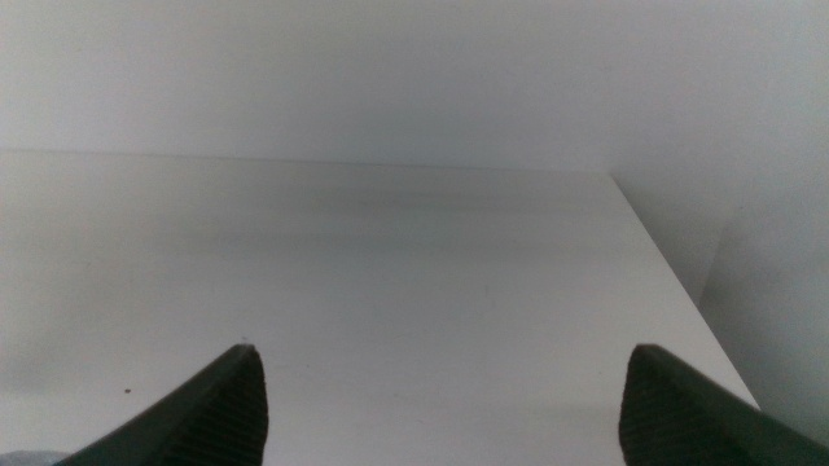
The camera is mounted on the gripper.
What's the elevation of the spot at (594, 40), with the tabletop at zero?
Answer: about 5.6 in
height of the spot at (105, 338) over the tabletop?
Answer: about 0.0 in
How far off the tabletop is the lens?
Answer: about 9.7 in
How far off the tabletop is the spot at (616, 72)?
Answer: about 4.4 in
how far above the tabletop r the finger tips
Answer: about 6.3 in
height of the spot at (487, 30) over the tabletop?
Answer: about 5.8 in
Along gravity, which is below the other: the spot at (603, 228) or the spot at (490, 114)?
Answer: the spot at (603, 228)
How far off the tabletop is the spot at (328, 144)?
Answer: about 0.9 in
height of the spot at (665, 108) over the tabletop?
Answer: about 3.1 in
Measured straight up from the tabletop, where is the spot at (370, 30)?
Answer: about 5.6 in
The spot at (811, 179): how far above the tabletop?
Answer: about 1.7 in
